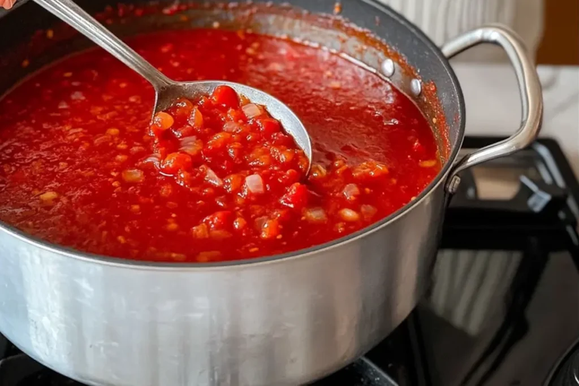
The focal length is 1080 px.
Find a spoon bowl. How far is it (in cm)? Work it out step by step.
Pixel: (241, 90)
Edges: (155, 90), (307, 131)
Size in the image = sqrt((307 - 155)^2 + (131 - 90)^2) = 157 px
Real size: about 9.7 cm
Distance from the camera = focal length * real size / size in the image = 1080 * 9.7 / 157 = 66.7 cm
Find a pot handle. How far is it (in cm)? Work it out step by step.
Pixel: (525, 90)
Edges: (497, 157), (506, 27)
Size in the image = sqrt((506 - 497)^2 + (157 - 27)^2) = 130 px
Real size: about 7.0 cm
Distance from the camera = focal length * real size / size in the image = 1080 * 7.0 / 130 = 58.2 cm
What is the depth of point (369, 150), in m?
0.65
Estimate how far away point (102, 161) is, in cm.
62.5
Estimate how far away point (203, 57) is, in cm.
73.9
